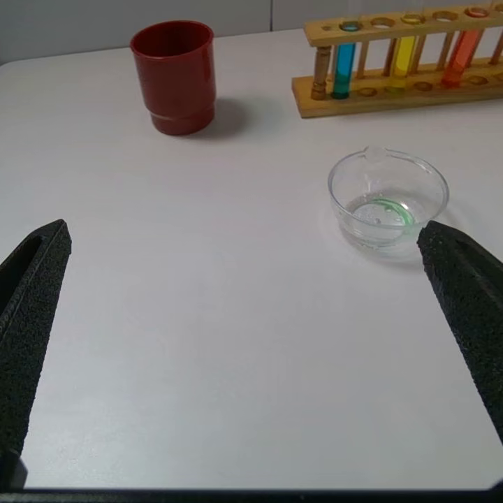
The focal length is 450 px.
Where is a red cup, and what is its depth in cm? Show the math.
Position in the image: (186, 68)
Endpoints: (139, 79), (213, 76)
Size in pixels = √((213 - 139)² + (79 - 76)²) = 74 px
Actual size ≈ 7.3 cm
Depth = focal length · actual size / size in pixels = 450 · 7.3 / 74 = 44.4 cm
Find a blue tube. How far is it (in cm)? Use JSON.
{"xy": [347, 49], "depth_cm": 43.2}
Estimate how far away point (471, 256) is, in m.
0.11
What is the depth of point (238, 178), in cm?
42.8
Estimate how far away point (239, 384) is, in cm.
29.6
